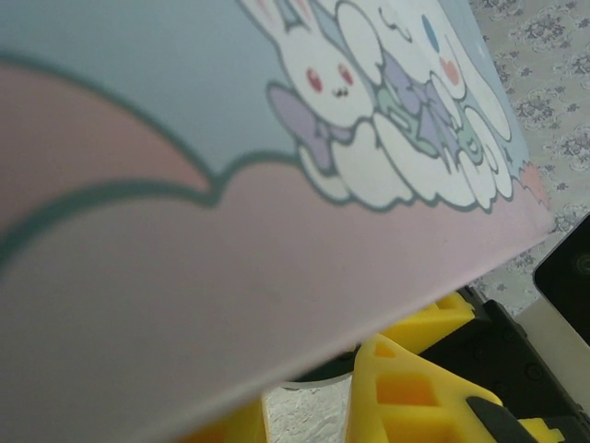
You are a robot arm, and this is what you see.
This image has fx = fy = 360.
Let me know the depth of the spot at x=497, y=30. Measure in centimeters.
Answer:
57.2
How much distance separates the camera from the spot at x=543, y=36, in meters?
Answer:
0.539
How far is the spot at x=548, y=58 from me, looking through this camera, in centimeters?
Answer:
53.8
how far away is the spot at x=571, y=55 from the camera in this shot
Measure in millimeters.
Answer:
523
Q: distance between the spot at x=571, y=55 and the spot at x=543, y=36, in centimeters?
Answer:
5.0
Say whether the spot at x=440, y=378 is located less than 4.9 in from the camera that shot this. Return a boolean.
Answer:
true
